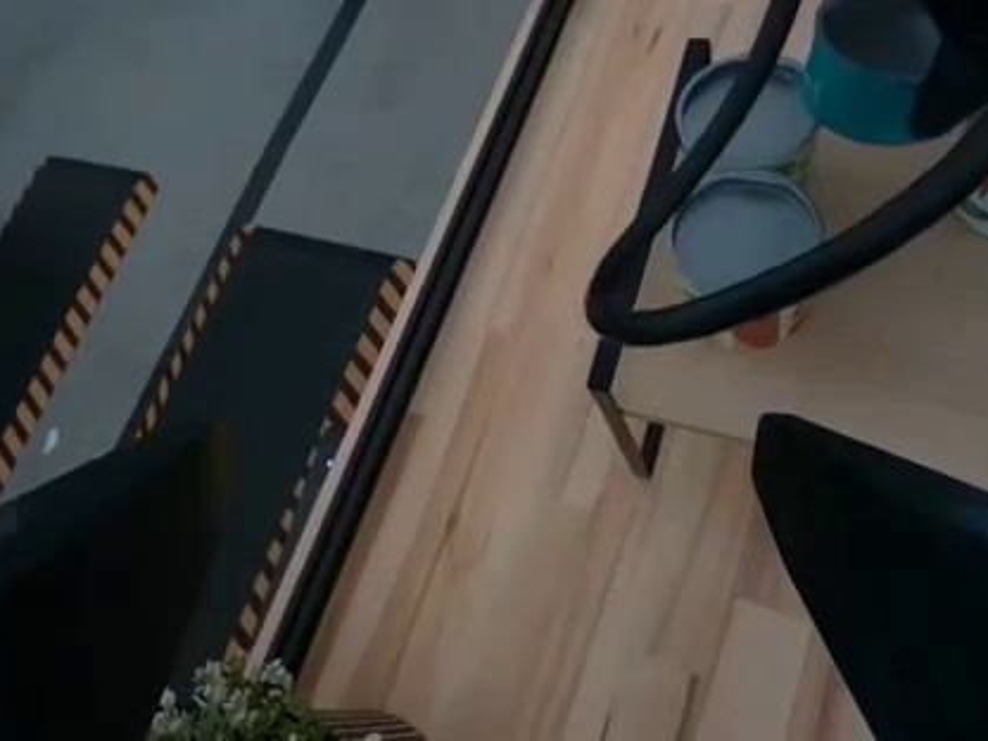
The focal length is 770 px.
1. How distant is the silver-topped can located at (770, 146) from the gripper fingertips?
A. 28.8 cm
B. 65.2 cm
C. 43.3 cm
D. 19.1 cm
A. 28.8 cm
